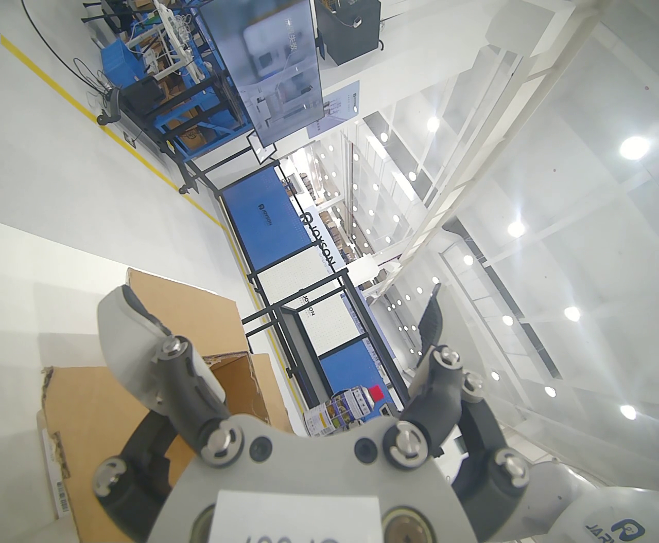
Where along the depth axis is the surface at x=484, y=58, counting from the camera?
roughly 388.1 centimeters
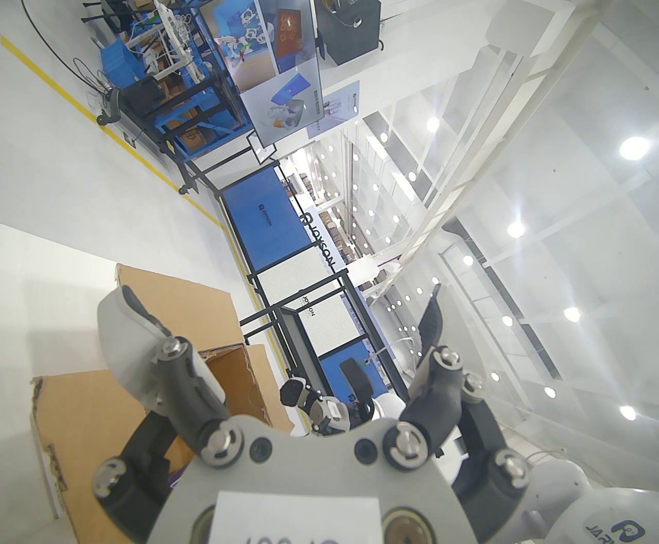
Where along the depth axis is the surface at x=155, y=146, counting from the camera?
roughly 251.3 centimeters
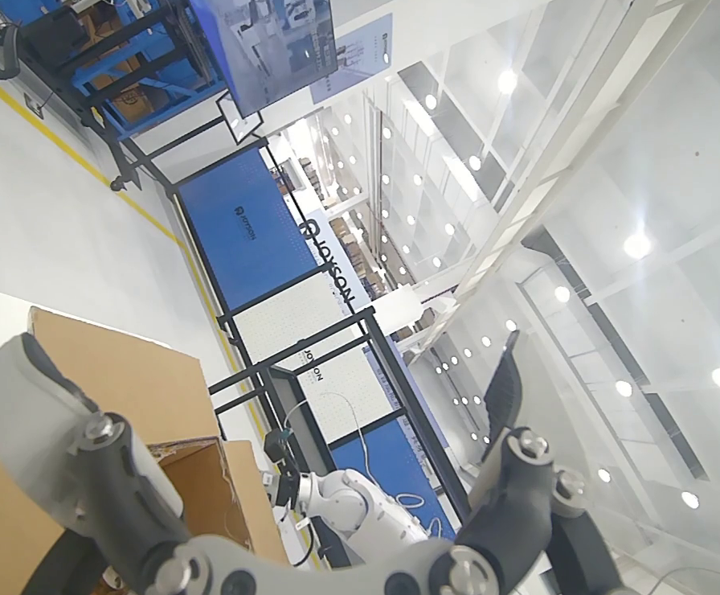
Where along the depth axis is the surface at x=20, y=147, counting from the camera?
roughly 167.6 centimeters
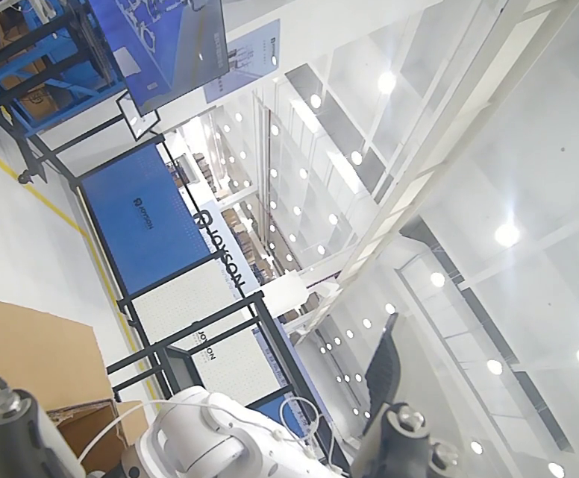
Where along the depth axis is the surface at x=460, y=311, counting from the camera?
roughly 588.0 centimeters
